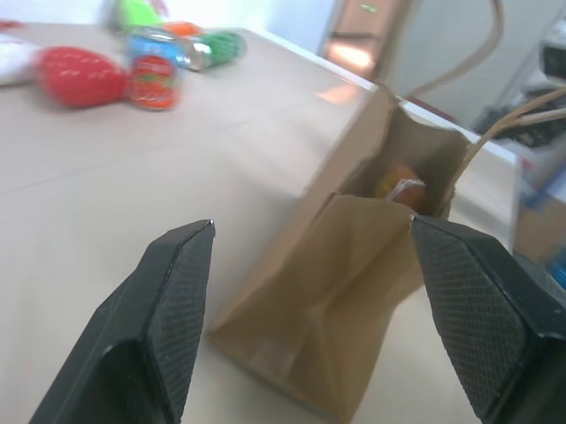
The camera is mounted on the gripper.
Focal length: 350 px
Q1. Tell me the distance from the viewpoint to the spot at pixel [233, 368]. Report lengths in mm. A rough figure will do. Don't use digits.
A1. two hundred ten millimetres

Q2. Find the distance between the spot at pixel [180, 370] and the spot at pixel [505, 200]. Report lengths in mm. A rough figure will do. Don't use digits.
A2. six hundred sixteen millimetres

Q3. how far is it the spot at pixel [285, 365] to the spot at pixel [233, 368]
Report lengths in mm. A rough figure will do. Don't use digits.
A3. thirty-two millimetres

Q4. Estimate depth: the spot at pixel [285, 365]. Report lengths in mm. A rough figure will do. Don't use digits.
A4. two hundred sixteen millimetres

